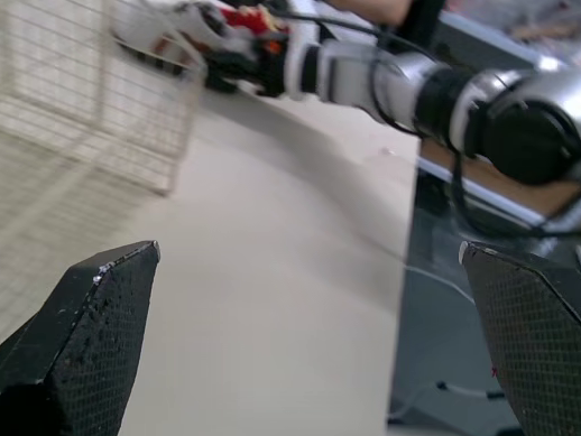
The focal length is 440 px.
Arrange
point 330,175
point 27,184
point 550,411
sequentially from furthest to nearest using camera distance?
point 330,175, point 27,184, point 550,411

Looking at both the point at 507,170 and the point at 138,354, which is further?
the point at 507,170

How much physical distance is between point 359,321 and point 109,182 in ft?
0.69

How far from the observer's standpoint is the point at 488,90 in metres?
0.34

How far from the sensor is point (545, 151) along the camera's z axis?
299 millimetres

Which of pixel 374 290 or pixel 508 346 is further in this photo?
pixel 374 290

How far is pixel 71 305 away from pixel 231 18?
1.561ft

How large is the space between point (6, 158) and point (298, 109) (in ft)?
1.02

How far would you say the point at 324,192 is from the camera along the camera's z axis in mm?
415

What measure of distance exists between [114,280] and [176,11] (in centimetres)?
43.9

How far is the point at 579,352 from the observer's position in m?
0.07

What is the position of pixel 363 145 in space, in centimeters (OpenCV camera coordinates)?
(8.4, -8.3, 50.9)

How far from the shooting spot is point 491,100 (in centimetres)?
33.2

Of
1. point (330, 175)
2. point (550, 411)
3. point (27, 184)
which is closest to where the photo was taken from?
point (550, 411)

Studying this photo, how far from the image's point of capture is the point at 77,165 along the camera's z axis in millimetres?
332

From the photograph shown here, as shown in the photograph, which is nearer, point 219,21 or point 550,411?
point 550,411

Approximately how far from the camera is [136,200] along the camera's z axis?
0.33m

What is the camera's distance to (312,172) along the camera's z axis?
43.4cm

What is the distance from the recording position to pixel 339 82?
0.43 m

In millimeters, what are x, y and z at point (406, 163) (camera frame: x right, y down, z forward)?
(134, -63, 514)

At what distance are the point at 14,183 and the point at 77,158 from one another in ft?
0.16

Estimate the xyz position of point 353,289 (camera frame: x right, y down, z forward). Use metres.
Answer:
(0.048, 0.054, 0.335)

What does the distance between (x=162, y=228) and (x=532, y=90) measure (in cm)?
27.5
